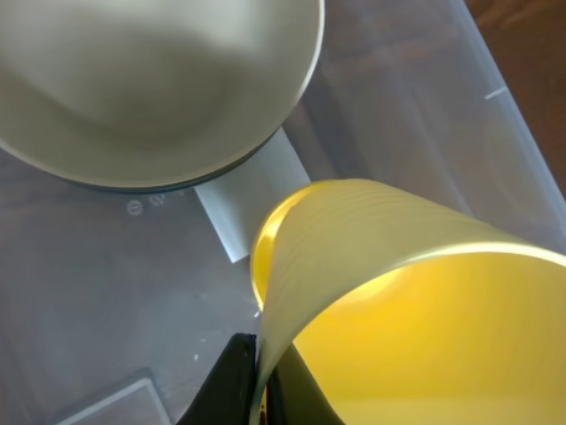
What is the distance between the camera and the container at [39, 296]? No need to be exact. -> approx. 0.23 meters
What is the distance between the camera and point [24, 21]? No need to be exact. -> approx. 0.18 meters
What is the distance between the camera and point [390, 115]? No need to be exact. -> approx. 0.29 meters
What is the distance between the camera and point [453, 92]? No need to be exact. -> approx. 0.30 meters
What is the distance between the camera and point [494, 83]? No need to be exact. -> approx. 0.31 meters
What is the distance between the camera and point [99, 250]? No need to be exact. -> approx. 0.24 meters
which one is more distant point [400, 40] or point [55, 307] -> point [400, 40]
What distance is there between the container at [39, 296] and point [453, 92]? No need to be exact. -> approx. 0.31 meters
